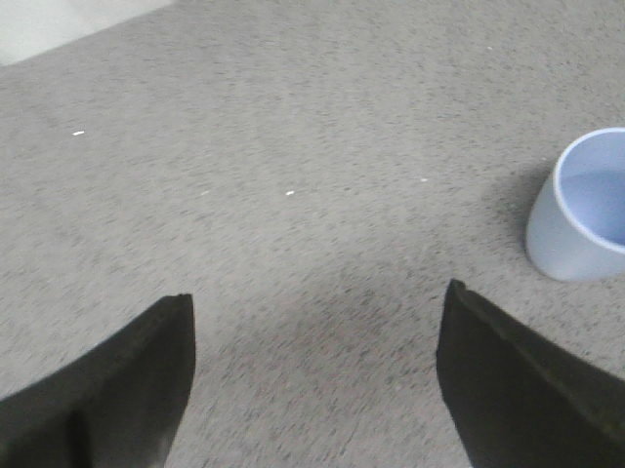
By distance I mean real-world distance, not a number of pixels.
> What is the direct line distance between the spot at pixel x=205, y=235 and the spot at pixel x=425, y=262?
I'd say 17.9 centimetres.
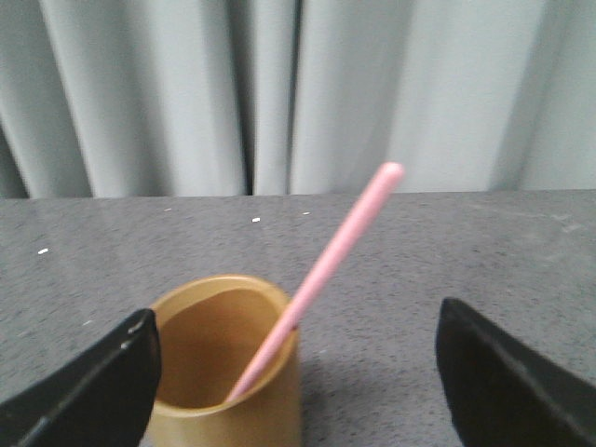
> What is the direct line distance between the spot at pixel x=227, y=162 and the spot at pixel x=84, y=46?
I'd say 18.7 centimetres.
